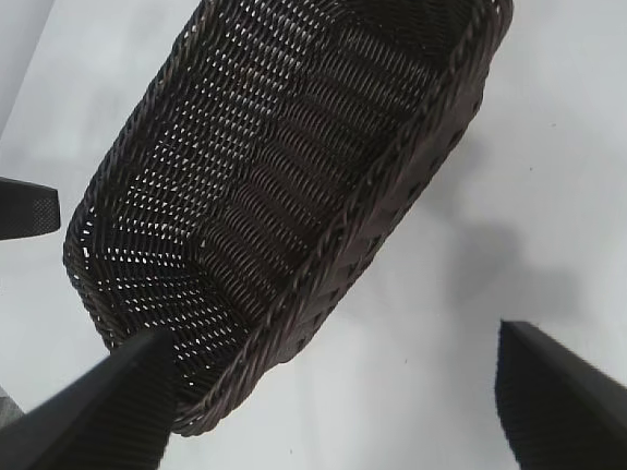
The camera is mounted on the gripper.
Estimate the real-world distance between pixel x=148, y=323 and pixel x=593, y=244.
About 0.232 metres
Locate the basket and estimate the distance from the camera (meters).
x=300, y=181, 0.347 metres
